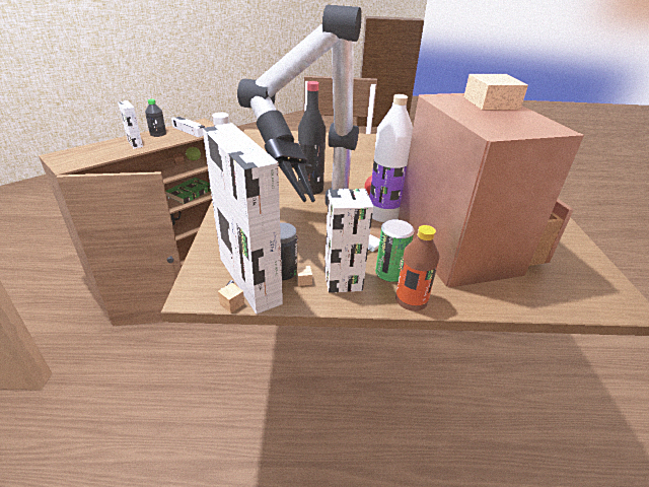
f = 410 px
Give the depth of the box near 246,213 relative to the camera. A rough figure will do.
652 millimeters
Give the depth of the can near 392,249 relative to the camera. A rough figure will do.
819 millimeters
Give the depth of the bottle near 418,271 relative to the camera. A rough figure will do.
747 millimeters
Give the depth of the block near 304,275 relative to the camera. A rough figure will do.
836 millimeters
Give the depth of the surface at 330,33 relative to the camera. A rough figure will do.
798 millimeters
